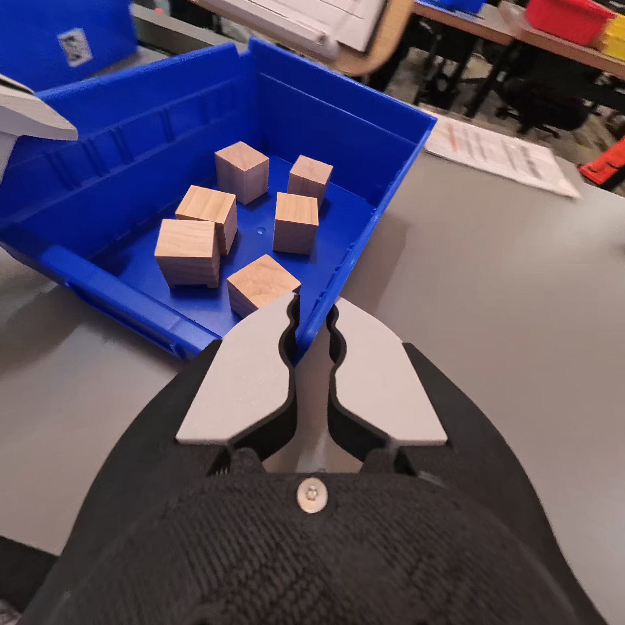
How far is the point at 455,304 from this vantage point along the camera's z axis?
273 millimetres

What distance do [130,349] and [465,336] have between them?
0.285 meters

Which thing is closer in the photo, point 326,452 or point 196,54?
point 326,452

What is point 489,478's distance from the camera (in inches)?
2.21

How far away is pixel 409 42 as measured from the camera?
1.250 meters

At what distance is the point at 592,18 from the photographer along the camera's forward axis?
1088 millimetres

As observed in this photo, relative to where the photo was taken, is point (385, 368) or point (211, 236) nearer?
point (385, 368)

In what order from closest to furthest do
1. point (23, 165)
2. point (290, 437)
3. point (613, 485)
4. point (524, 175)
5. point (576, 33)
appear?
point (290, 437), point (23, 165), point (613, 485), point (524, 175), point (576, 33)

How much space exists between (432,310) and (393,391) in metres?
0.212

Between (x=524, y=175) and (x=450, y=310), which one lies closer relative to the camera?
(x=450, y=310)

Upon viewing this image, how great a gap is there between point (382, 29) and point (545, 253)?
0.342 metres

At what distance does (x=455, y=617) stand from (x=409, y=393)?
44mm

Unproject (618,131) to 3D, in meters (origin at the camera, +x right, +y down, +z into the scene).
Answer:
(3.728, -2.211, 3.200)

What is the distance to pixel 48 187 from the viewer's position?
172 mm

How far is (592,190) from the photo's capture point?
0.494 metres

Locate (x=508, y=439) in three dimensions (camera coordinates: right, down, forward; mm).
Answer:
(155, 100, 207)

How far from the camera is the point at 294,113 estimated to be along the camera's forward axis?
0.297 meters

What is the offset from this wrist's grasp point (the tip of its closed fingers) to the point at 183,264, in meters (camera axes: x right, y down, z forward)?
(-0.096, -0.028, 0.050)

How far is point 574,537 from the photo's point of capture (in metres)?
0.179

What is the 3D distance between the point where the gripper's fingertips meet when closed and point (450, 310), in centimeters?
18.5

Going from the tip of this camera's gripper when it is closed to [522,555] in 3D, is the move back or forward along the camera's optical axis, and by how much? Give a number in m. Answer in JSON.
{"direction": "back", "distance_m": 0.101}

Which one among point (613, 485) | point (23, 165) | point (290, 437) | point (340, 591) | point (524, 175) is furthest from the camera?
point (524, 175)

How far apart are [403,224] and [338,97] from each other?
15.2 centimetres

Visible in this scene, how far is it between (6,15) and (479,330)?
56.3cm

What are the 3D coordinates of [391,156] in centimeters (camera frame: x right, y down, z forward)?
(8.6, -17.0, 28.6)

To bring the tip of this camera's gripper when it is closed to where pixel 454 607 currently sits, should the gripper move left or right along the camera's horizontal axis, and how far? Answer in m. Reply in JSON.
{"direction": "right", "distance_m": 0.020}

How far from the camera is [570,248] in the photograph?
370 millimetres
